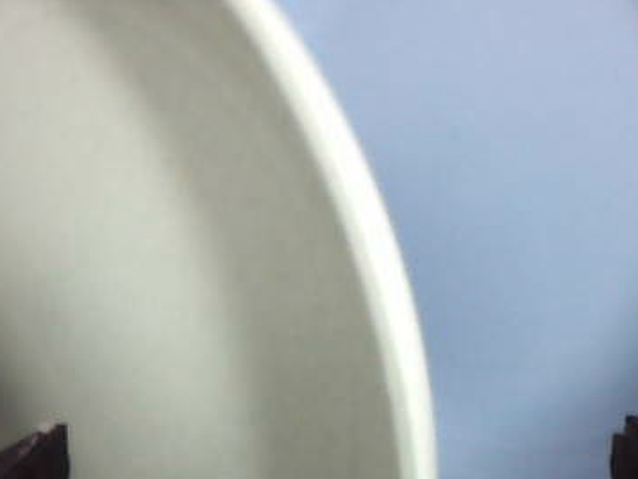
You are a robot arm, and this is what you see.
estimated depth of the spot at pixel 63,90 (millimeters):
172
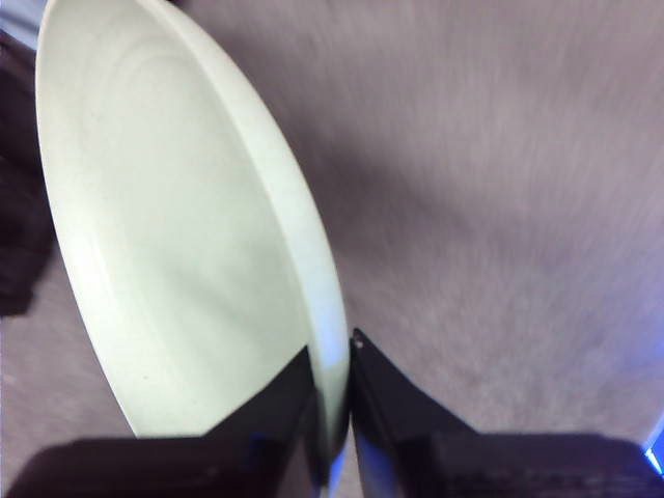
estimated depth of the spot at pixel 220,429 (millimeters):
80
